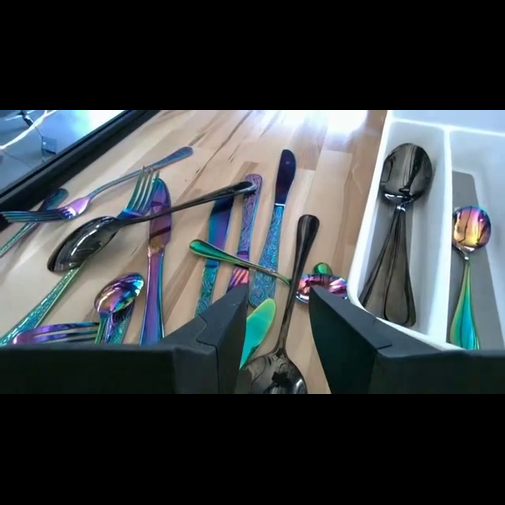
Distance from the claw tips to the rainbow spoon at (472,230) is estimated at 202 mm.
